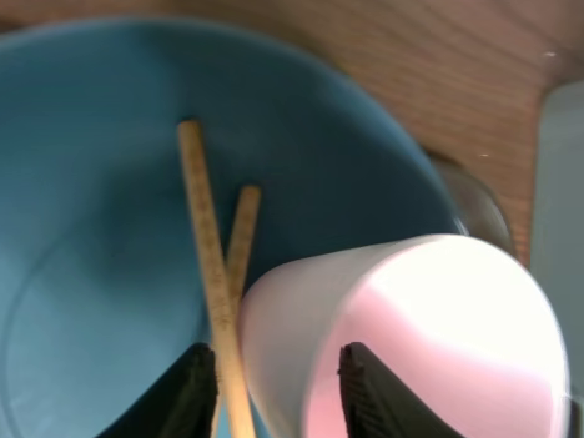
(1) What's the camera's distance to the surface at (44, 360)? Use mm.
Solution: Around 130 millimeters
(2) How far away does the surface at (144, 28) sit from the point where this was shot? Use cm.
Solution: Around 10.8 centimeters
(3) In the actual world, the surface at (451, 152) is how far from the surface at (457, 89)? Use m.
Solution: Around 0.036 meters
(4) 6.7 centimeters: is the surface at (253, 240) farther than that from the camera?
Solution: Yep
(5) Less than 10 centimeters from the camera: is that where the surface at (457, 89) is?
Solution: Nope
